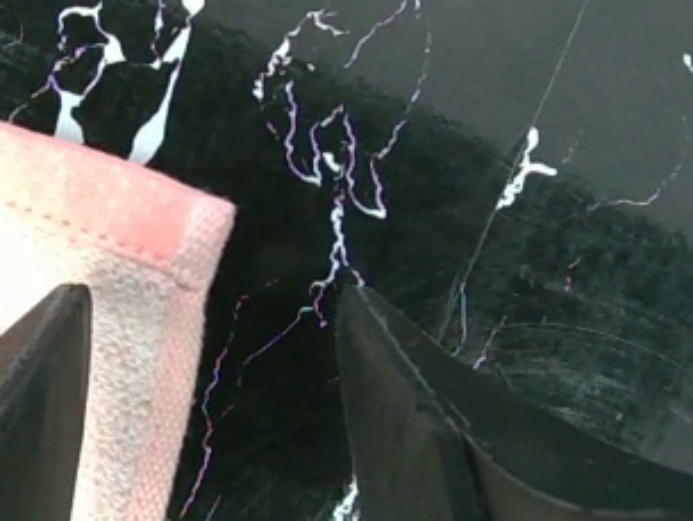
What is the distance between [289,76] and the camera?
6.29 inches

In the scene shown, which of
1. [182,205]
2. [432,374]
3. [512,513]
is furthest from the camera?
[182,205]

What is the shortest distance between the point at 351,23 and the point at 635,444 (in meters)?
0.093

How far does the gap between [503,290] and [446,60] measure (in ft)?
0.141

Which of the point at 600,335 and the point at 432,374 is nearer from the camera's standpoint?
the point at 432,374

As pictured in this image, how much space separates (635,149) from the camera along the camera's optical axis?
170mm

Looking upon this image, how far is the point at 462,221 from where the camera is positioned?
167mm

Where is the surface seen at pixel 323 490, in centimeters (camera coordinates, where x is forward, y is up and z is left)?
(16.7, -4.2, 0.5)

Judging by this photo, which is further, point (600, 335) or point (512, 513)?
point (600, 335)

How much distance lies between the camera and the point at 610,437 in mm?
174

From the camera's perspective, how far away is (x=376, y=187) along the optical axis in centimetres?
16.4

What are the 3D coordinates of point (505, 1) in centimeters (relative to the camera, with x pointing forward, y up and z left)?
(16.4, 4.7, -2.9)

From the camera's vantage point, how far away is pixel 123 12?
0.507 feet

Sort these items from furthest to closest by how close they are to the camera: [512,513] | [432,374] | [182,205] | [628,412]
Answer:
1. [628,412]
2. [182,205]
3. [432,374]
4. [512,513]

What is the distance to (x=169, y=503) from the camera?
16.3 centimetres

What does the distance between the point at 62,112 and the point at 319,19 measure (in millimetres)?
50

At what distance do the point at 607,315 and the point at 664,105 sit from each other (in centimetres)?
4.0

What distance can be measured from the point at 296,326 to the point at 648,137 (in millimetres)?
73

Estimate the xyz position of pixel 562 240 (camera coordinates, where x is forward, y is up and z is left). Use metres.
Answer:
(0.169, 0.004, -0.039)

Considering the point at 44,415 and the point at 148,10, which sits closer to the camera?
the point at 44,415

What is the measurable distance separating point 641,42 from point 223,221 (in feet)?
0.274

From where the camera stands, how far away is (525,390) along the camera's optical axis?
0.171 meters

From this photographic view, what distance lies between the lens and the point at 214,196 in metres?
0.159
